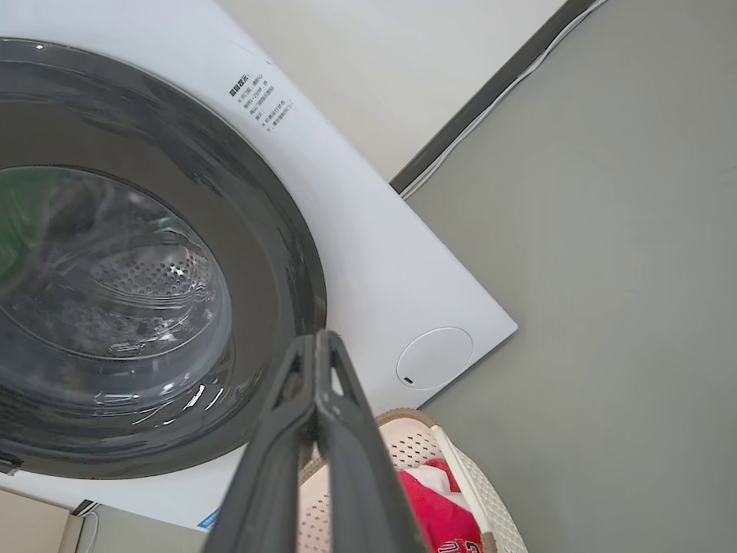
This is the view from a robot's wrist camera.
camera-to-spot at pixel 518,224 distance: 71.7 cm
the spot at pixel 722,369 depth: 42.1 cm
the spot at pixel 324,284 or the spot at pixel 409,452 farther away: the spot at pixel 409,452
d(the spot at pixel 722,369, the spot at pixel 386,77): 80.5 cm
estimated 3D distance, the spot at pixel 84,36 to the spot at pixel 409,233: 33.6 cm
less depth (the spot at pixel 409,233 vs the spot at pixel 386,77): the spot at pixel 409,233
the spot at pixel 84,36 distance to camera: 28.7 cm
